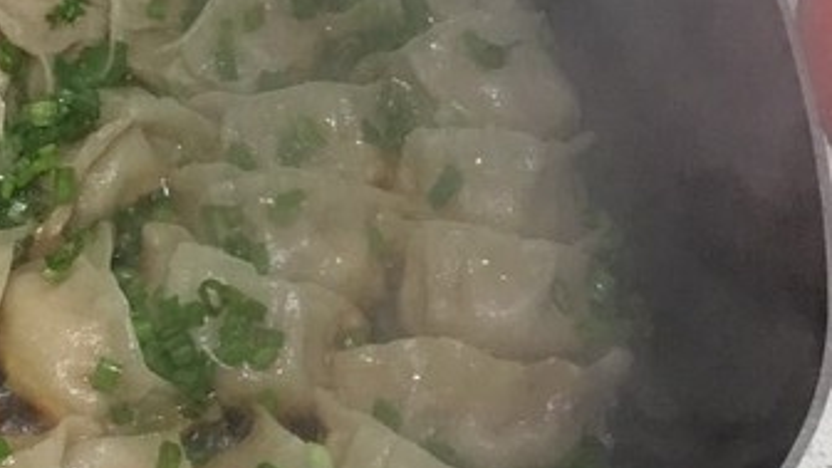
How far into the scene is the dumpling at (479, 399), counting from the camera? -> 59.1 centimeters.
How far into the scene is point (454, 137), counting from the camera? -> 63.6 centimeters.
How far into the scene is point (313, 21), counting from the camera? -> 67.7 centimeters.
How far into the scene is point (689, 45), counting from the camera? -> 60.0 centimeters.
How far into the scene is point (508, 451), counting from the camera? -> 58.3 centimeters.
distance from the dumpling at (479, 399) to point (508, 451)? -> 1.5 centimeters.
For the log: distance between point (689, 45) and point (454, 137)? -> 6.7 centimeters.
